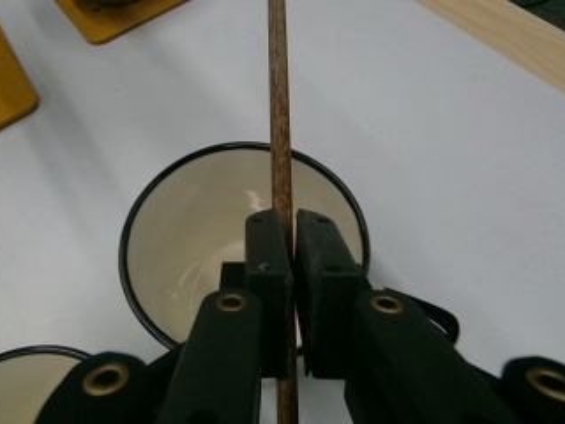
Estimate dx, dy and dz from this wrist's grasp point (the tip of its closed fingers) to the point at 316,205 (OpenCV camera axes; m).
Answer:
(0.015, -0.009, 0.048)

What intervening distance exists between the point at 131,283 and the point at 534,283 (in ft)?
0.726

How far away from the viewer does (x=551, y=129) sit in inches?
11.17

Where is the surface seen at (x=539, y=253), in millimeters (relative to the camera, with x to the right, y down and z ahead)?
(151, 25, 240)

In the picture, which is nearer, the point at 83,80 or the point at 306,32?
the point at 83,80

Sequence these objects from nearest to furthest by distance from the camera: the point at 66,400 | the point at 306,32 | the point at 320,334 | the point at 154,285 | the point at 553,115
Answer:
the point at 66,400 < the point at 320,334 < the point at 154,285 < the point at 553,115 < the point at 306,32

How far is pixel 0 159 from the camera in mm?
267

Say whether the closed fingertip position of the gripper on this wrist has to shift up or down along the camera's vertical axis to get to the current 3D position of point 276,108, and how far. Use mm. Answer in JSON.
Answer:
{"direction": "up", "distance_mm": 37}

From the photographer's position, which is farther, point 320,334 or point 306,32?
point 306,32

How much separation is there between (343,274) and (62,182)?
251 mm

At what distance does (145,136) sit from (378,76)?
0.185 metres

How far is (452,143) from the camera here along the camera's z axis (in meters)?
0.277

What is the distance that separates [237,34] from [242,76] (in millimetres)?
52

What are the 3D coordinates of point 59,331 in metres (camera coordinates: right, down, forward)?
(-0.130, 0.070, 0.212)

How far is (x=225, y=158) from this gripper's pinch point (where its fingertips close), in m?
0.056

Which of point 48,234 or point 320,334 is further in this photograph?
point 48,234

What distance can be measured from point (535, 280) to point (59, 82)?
37.0 centimetres

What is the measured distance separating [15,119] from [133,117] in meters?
0.094

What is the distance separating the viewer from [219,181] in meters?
0.165

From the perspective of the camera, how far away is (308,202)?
6.43 inches

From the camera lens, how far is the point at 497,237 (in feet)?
0.802

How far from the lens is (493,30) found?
36.3 centimetres

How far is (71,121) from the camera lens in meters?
0.285

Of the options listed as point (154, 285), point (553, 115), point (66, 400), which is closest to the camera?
point (66, 400)

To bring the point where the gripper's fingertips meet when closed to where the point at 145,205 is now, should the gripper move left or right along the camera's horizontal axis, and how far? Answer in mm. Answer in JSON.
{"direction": "left", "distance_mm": 51}

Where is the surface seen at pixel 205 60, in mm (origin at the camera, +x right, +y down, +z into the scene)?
(-64, -126, 315)

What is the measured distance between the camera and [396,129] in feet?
0.927
